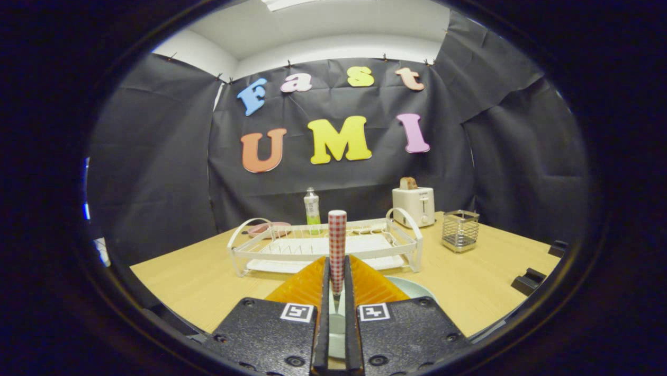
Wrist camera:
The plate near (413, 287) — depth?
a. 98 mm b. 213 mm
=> b.
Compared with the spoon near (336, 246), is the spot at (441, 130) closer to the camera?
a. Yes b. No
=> b.
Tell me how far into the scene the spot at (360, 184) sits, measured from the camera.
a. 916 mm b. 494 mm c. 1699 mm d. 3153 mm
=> a.
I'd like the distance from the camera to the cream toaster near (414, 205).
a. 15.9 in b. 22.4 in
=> b.
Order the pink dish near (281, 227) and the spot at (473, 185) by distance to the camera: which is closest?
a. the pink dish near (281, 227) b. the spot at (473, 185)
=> a.
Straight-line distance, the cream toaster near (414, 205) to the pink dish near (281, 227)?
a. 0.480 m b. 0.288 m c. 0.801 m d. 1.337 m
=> a.
